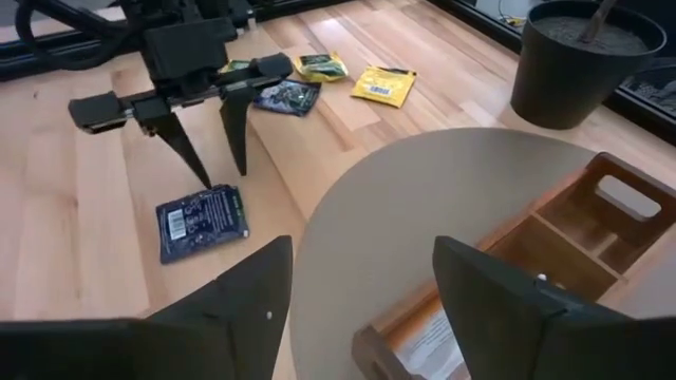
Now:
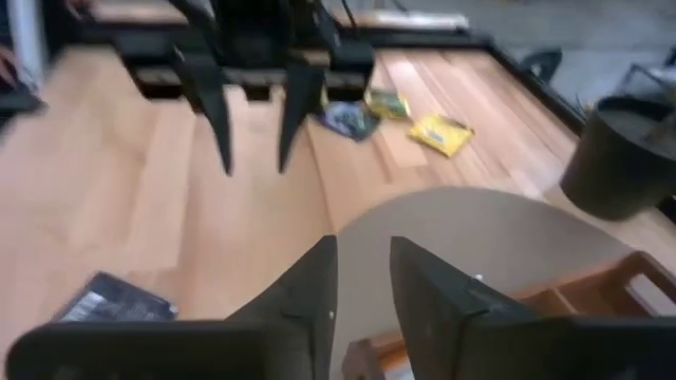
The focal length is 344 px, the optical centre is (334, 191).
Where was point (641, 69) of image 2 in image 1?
out of view
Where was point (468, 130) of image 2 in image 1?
[410, 74]
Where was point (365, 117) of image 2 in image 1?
[304, 89]
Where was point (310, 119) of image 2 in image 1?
[249, 110]
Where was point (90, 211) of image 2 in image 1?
[29, 277]
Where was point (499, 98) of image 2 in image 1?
[431, 33]
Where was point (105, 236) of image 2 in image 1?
[56, 299]
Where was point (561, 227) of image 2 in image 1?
[522, 148]
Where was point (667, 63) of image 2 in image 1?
out of view
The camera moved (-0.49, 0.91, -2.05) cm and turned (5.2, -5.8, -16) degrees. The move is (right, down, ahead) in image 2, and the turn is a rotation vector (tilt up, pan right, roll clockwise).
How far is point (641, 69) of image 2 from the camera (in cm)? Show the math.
Match in image 1: out of view, so can't triangulate
Depth ≈ 273.5 cm
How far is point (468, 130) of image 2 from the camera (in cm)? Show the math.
Match in image 1: (410, 74)
Lens distortion: small
Corrected for the turn = (410, 74) rotated by (-5.2, 5.8, 16) degrees = (470, 135)
Parallax in y = 135 - 130 = 5 px, too small to triangulate
Depth ≈ 46.7 cm
